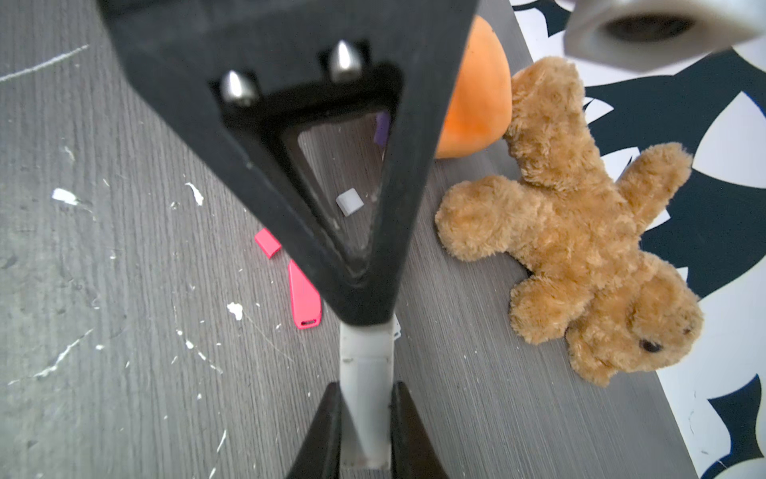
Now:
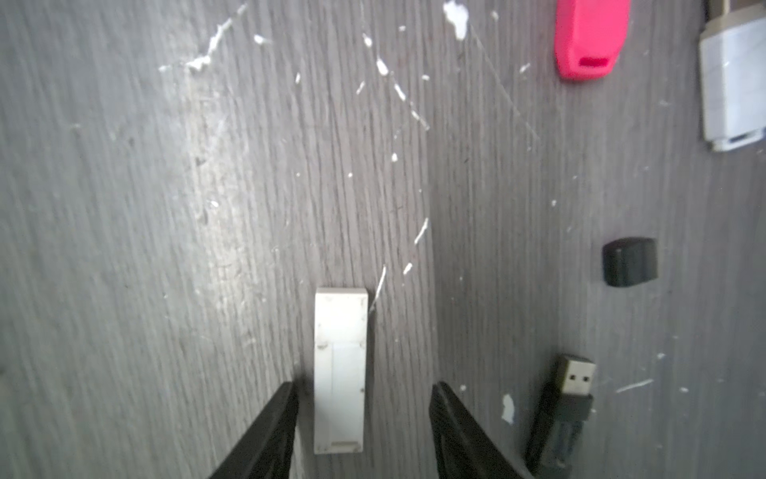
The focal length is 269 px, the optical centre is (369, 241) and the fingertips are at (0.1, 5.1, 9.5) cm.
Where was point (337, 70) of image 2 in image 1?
[157, 353]
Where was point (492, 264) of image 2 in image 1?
[275, 447]
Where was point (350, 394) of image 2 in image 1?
out of view
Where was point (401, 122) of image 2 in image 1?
[203, 373]
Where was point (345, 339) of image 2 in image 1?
out of view
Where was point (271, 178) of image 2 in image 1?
[98, 439]
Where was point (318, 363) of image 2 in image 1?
out of view
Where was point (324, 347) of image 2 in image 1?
out of view
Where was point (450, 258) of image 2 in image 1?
[244, 453]
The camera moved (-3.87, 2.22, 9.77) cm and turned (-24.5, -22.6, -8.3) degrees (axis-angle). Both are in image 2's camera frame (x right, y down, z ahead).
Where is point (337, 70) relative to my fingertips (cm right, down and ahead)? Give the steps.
Match in image 1: (157, 353)
Lens distortion: small, but non-square pixels can throw off triangulation
Depth: about 8.5 cm
Right of the camera: about -1.0 cm
Down from the camera: about -5.0 cm
From the fingertips = (right, down, depth) - fingertips = (-1.0, -5.0, 8.5) - (0.1, 5.1, 9.5) = (-1.1, -10.1, -1.0) cm
Between the fingers? no
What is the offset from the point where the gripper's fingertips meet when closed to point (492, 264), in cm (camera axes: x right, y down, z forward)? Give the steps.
Match in image 1: (275, 447)
Lens distortion: small
Corrected for the turn = (275, 447) rotated by (24.5, 22.6, 8.3) degrees = (377, 291)
Parallax in x = 377 - 492 = -115 px
Pixels from centre = 377 - 369 = 8 px
Depth = (focal length * move right - pixels from centre * move ahead) / parallax = (269 * (-3.87) - 8 * 9.77) / (-115) = (-1041.03 - 78.16) / (-115) = -1119.19 / (-115) = 9.7 cm
Right of the camera = (x - centre x) * depth / focal length = (492 - 369) * 9.7 / 269 = 4.4 cm
Down from the camera = (y - centre y) * depth / focal length = (264 - 241) * 9.7 / 269 = 0.8 cm
From the fingertips = (right, down, depth) - fingertips = (4.4, 0.8, 9.7) - (0.1, 5.1, 9.5) = (4.3, -4.3, 0.2) cm
Between the fingers? no
